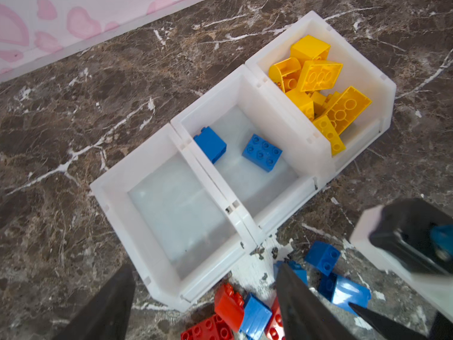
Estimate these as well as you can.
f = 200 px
How far must the arm move sideways so the gripper is aligned with the blue lego at pixel (261, 152)? Give it in meters. 0.082 meters to the right
Current distance from fingertips to the blue brick at pixel (322, 255)? Give it in meters. 0.214 meters
With respect to the gripper, is the yellow brick at pixel (322, 124) located on the left or on the right? right
Point the gripper at the yellow brick at pixel (322, 124): going by the camera picture, up or down? up
From the camera, how far is the blue lego at pixel (261, 152)? Give it in meters. 0.289 meters
